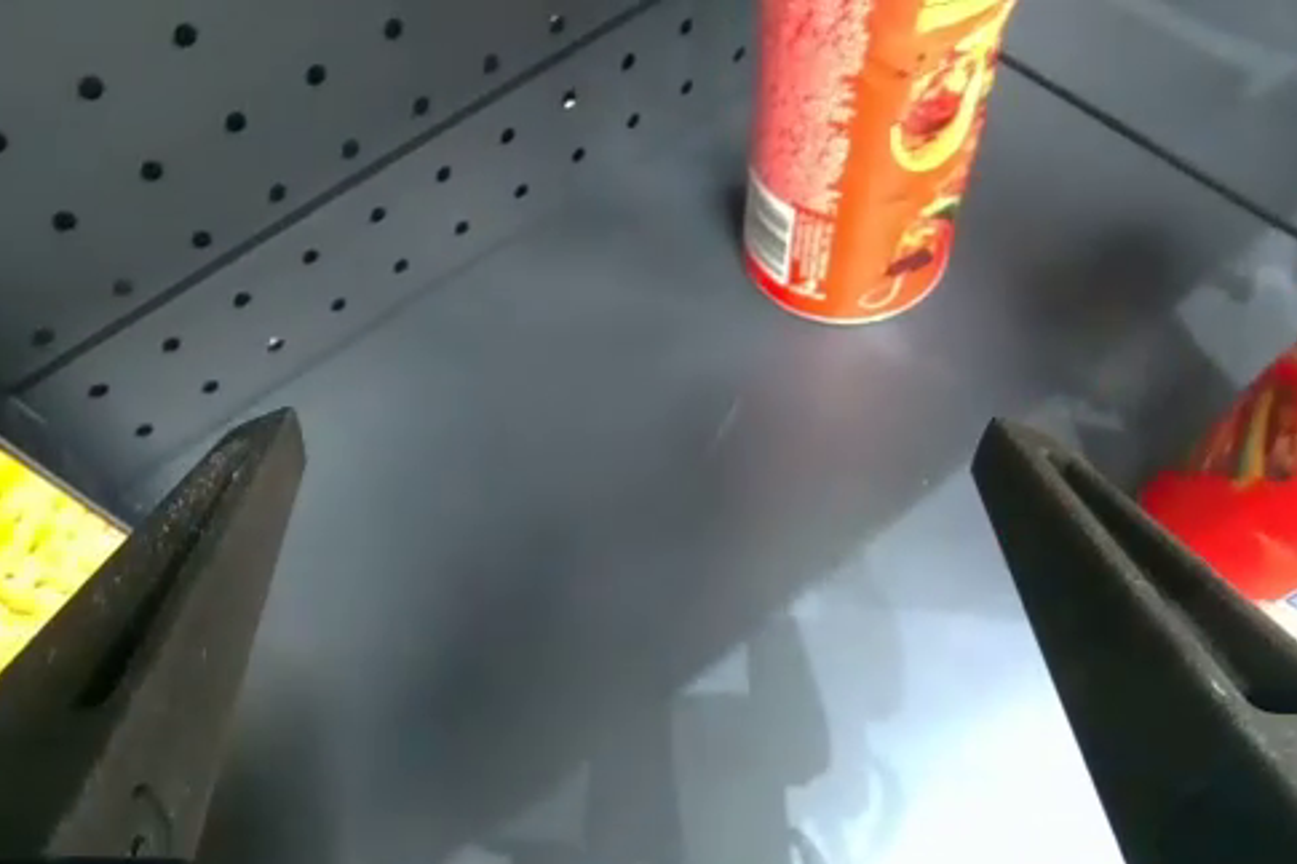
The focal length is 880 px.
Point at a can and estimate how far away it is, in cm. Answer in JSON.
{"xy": [875, 65], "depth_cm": 19.8}
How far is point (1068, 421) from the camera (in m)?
0.24
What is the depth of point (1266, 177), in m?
0.27
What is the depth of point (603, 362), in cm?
26.8
